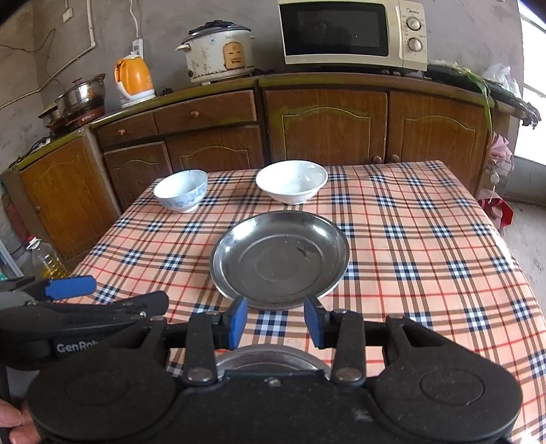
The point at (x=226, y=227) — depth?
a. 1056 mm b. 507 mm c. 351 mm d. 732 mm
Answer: b
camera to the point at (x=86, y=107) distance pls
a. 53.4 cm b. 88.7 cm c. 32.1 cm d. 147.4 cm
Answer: b
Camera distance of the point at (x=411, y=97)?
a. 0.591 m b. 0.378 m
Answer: a
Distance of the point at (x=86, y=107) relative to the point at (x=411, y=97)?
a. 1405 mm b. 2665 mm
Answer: a
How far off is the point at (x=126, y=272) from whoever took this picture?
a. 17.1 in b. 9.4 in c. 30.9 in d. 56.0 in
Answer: a
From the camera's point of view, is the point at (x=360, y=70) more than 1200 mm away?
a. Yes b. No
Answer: b
